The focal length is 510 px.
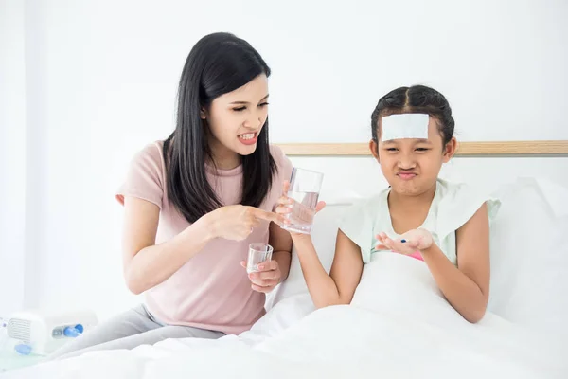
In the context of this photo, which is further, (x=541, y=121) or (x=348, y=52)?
(x=348, y=52)

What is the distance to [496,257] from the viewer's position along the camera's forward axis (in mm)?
1325

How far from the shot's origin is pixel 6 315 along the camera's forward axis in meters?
2.53

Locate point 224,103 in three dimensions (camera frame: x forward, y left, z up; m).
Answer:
(1.27, 0.15, 0.21)

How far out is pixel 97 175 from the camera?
2.58 meters

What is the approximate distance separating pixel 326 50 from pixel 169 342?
1270 millimetres

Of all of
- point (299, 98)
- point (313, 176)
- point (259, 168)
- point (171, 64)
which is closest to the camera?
point (313, 176)

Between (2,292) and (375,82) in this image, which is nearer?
(375,82)

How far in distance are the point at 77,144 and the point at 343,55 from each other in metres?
1.48

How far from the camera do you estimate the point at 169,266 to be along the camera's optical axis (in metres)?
1.21

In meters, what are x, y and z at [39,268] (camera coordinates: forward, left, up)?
(2.70, 1.28, -0.41)

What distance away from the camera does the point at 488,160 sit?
1.59 metres

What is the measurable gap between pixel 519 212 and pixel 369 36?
32.8 inches

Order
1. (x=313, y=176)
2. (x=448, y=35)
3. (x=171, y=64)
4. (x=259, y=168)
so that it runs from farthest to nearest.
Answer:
(x=171, y=64)
(x=448, y=35)
(x=259, y=168)
(x=313, y=176)

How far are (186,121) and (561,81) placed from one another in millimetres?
1112

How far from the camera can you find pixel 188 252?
3.94 feet

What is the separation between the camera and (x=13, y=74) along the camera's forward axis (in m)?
2.53

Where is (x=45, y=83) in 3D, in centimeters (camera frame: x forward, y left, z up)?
(263, 122, 54)

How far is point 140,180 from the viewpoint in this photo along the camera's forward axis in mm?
1290

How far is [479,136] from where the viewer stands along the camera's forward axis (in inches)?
64.7

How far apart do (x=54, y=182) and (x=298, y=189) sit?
1950 mm

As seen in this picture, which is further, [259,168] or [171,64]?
[171,64]

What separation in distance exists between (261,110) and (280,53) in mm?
799
